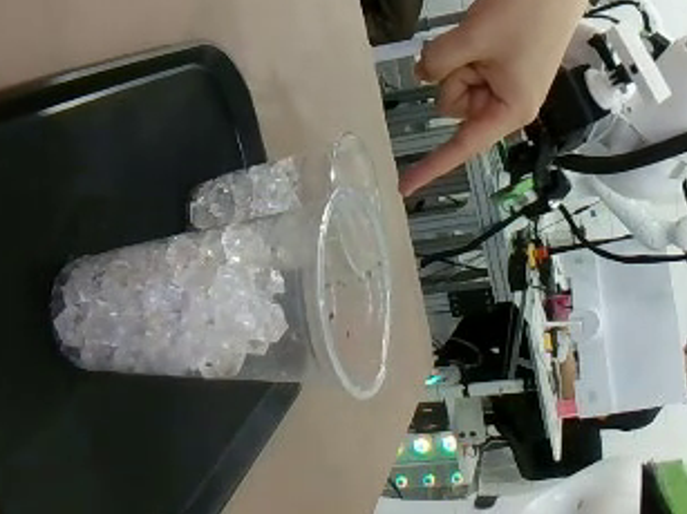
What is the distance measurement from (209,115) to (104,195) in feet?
0.47

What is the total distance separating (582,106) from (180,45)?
354 millimetres

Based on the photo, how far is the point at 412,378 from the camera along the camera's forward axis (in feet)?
3.17

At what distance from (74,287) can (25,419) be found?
0.218 feet

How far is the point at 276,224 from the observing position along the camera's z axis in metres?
0.34

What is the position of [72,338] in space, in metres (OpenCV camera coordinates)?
(-0.130, 0.038, 0.370)

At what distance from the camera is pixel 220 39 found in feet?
1.90

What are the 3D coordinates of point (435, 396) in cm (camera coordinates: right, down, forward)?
(32.5, 49.9, 283.5)

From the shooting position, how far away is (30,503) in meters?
0.35

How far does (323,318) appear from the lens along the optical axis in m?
0.32

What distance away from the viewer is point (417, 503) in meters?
0.95

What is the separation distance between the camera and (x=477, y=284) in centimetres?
281.4

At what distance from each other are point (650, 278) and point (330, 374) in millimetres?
2392

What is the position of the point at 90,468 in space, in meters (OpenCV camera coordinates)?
(-0.132, 0.107, 0.394)

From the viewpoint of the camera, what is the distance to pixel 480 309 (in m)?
2.95

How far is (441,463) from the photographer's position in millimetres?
2977
